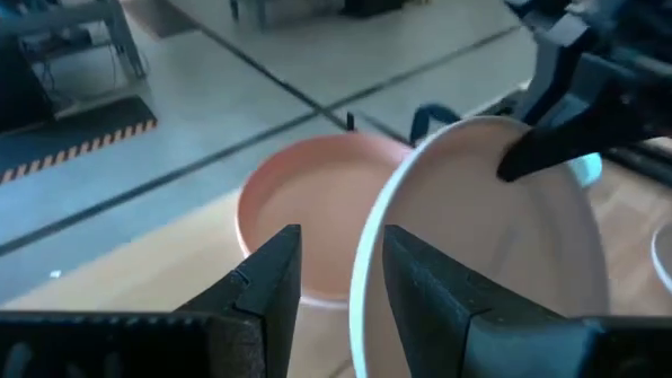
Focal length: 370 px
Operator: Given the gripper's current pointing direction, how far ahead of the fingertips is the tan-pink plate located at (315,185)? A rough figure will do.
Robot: About 25cm along the axis.
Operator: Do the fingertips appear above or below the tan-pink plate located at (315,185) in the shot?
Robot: In the shot, the fingertips are below the tan-pink plate located at (315,185).
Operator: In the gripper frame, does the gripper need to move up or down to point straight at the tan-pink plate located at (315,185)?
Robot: It's down in the gripper's frame.
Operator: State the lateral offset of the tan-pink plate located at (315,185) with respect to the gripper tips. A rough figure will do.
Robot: 1cm to the left, approximately.
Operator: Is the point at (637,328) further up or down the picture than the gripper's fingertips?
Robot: In the picture, the point at (637,328) appears further down.
